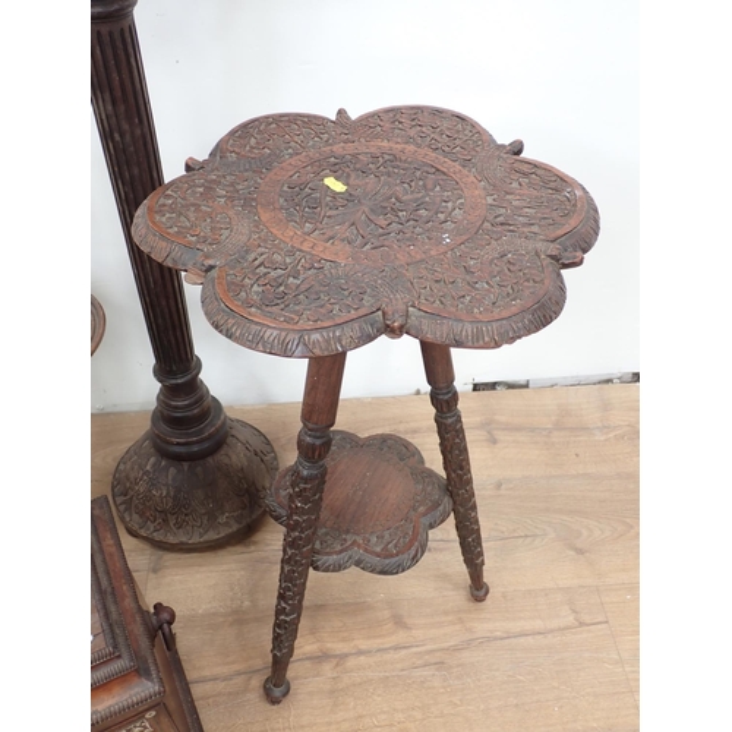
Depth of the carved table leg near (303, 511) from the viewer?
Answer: 1693 mm.
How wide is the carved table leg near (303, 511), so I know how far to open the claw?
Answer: 38 mm.
